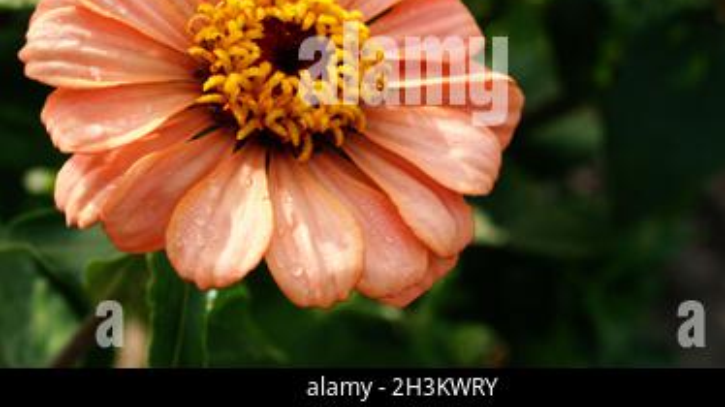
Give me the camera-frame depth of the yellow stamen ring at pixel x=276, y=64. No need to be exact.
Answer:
22 cm
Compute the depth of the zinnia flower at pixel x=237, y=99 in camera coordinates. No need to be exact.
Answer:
21 cm
